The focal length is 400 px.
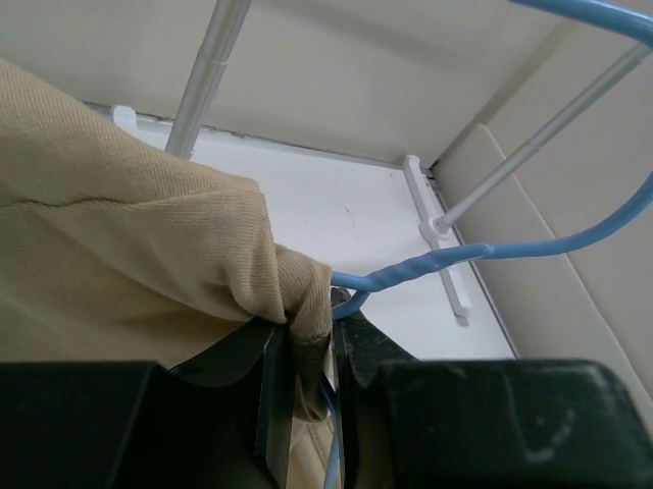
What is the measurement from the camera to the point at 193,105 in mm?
339

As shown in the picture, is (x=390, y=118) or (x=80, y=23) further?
(x=390, y=118)

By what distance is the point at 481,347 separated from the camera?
0.689 m

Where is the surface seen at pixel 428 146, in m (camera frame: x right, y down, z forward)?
(0.215, -0.227, 0.870)

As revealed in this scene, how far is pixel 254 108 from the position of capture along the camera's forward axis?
2.105ft

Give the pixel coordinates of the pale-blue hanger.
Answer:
(429, 265)

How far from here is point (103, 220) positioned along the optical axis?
0.112m

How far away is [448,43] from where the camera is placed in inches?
25.67

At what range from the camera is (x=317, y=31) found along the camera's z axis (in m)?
0.561

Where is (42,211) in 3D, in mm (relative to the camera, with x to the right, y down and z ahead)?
(-83, -11, 114)

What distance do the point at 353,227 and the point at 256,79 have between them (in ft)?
0.911

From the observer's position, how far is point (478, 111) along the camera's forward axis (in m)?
0.822

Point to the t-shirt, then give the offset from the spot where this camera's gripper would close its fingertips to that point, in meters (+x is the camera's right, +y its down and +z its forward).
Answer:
(133,255), offset (-0.052, -0.015, -0.033)

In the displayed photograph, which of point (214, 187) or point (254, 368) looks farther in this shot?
point (214, 187)

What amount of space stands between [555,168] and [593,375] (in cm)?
80.3

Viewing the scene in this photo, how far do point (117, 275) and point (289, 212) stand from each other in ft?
1.652

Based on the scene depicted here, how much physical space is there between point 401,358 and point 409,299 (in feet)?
1.949

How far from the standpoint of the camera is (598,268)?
661 millimetres

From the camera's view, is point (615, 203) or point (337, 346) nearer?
point (337, 346)
